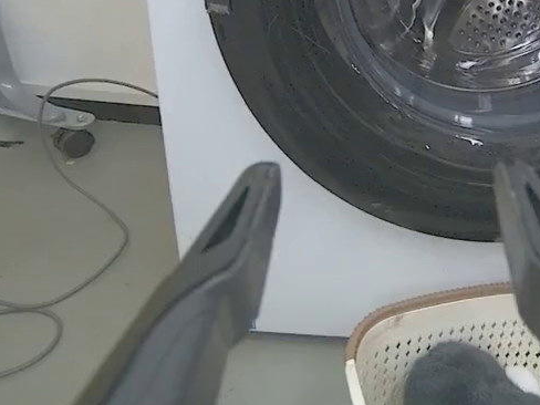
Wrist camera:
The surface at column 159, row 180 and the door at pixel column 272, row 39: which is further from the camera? surface at column 159, row 180
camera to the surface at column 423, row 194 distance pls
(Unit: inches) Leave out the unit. 19.4
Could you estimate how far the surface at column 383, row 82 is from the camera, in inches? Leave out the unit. 19.3
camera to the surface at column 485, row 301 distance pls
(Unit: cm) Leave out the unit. 56.8
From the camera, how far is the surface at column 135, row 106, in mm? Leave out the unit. 1174
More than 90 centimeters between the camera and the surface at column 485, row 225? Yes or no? No.
